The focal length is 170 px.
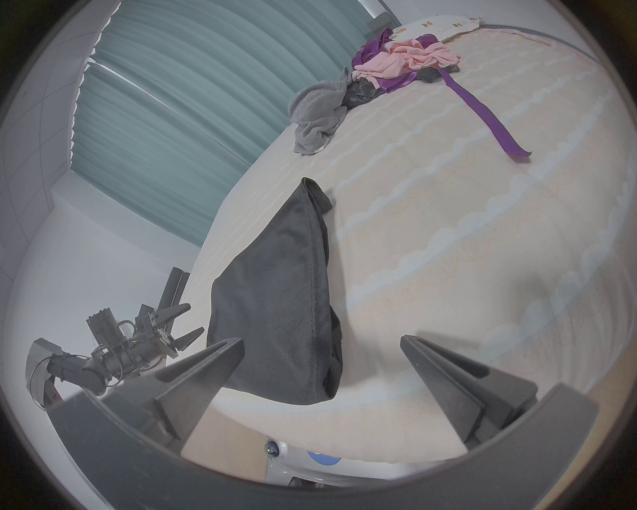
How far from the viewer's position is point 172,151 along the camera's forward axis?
124.4cm

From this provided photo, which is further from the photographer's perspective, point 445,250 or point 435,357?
point 445,250

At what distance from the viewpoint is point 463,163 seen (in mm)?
117

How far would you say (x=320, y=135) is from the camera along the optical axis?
1.064 feet

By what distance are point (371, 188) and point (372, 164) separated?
47 millimetres

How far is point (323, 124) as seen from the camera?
333 mm

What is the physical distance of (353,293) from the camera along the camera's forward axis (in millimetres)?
145

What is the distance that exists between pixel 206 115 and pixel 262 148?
24.28 inches

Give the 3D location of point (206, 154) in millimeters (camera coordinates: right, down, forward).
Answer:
(-1111, -994, 1370)

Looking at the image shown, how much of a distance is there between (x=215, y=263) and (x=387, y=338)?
22.90 inches

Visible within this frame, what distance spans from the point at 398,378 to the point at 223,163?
1.99m

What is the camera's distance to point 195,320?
46.0 cm

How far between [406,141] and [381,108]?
16.7 cm

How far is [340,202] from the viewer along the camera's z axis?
214mm

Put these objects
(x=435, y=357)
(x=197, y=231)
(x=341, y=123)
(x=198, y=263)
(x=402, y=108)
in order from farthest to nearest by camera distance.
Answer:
1. (x=197, y=231)
2. (x=198, y=263)
3. (x=341, y=123)
4. (x=402, y=108)
5. (x=435, y=357)

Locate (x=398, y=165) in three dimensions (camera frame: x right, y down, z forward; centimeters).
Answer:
(9.2, -10.2, 17.2)

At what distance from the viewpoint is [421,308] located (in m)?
0.10

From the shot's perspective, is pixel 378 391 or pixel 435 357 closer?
pixel 435 357

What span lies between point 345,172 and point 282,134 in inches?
40.90

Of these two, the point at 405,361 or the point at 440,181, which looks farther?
the point at 440,181

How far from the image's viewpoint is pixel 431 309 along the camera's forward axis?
9.8 centimetres

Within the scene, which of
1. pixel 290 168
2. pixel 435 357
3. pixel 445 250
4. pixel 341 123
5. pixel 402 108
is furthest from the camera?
pixel 290 168

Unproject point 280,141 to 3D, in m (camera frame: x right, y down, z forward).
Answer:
(-0.219, -0.655, 0.869)
